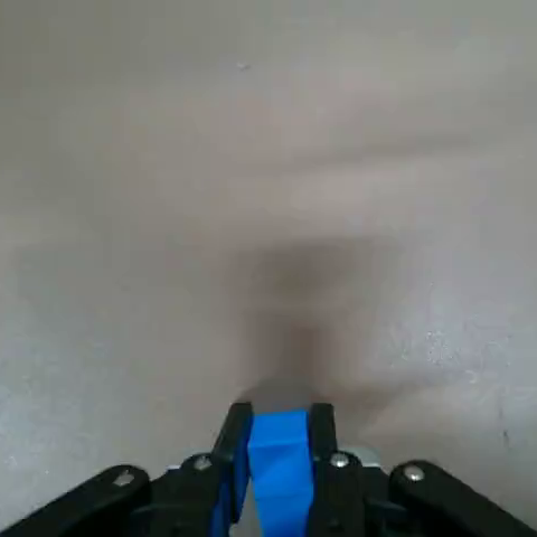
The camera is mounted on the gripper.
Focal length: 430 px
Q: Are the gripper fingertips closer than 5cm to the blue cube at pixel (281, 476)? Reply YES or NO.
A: YES
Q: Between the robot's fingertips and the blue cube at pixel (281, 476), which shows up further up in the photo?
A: the robot's fingertips
